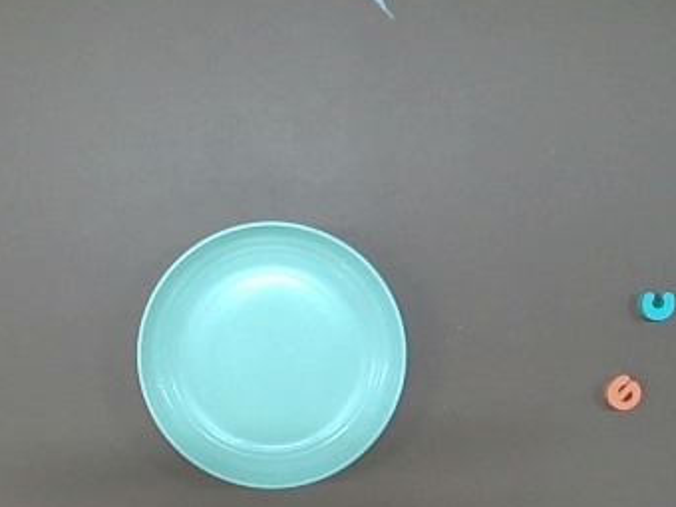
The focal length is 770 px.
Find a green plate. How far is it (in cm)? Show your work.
Pixel: (273, 354)
Edges: (138, 354), (406, 354)
Size in the image = 406 − 138 = 268 px
Actual size ≈ 19.7 cm
Distance from the camera = focal length × actual size ÷ size in the image = 770 × 19.7 ÷ 268 = 56.6 cm
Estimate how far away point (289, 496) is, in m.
0.60
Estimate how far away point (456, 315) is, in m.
0.58
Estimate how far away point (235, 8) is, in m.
0.57
